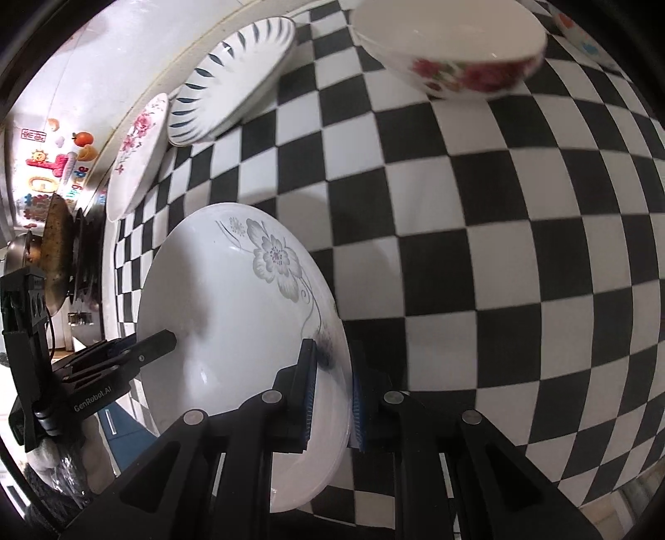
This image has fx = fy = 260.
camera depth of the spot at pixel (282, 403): 7 cm.
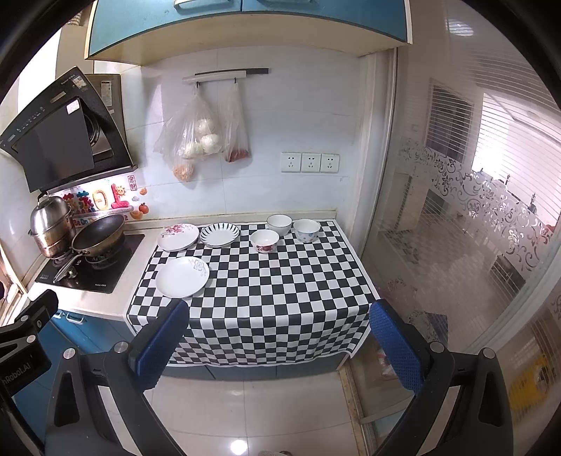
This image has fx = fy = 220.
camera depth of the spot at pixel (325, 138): 89 cm.
